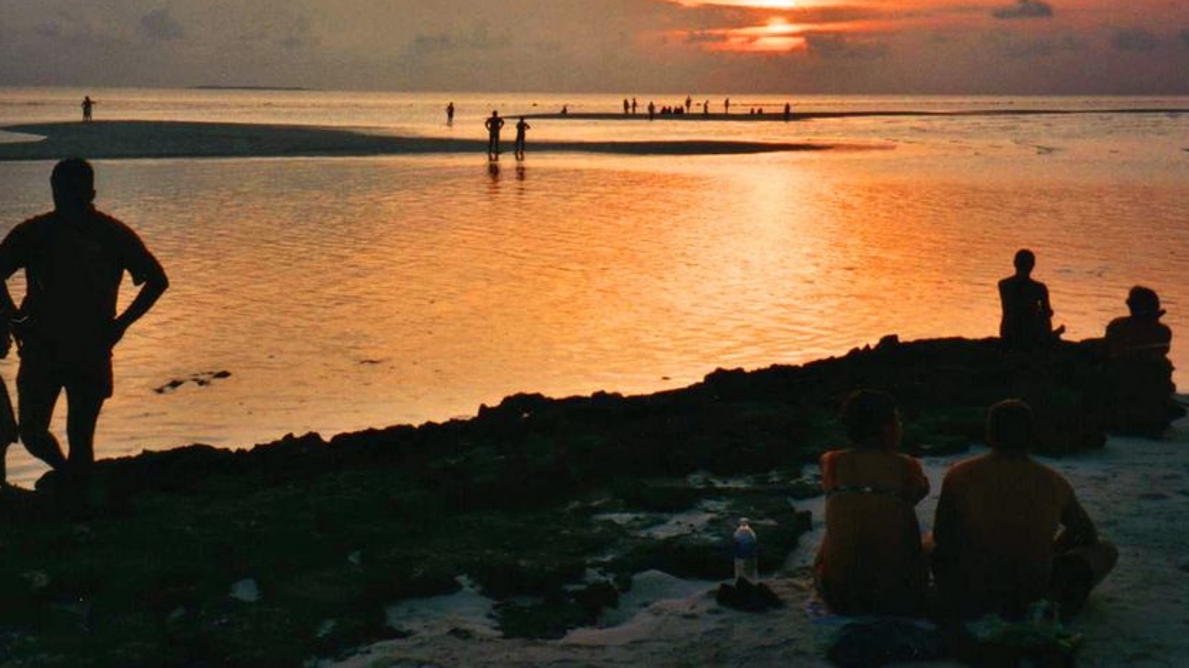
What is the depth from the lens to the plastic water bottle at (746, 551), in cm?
766.4
